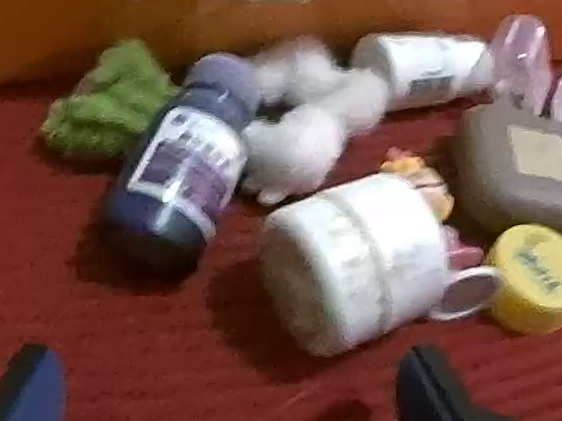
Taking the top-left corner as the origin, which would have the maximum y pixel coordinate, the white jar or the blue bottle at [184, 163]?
the white jar
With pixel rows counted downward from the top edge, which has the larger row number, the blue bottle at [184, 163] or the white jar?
the white jar
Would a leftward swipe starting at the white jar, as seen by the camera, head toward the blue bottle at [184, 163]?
yes
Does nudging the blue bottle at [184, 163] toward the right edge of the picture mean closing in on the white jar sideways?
yes
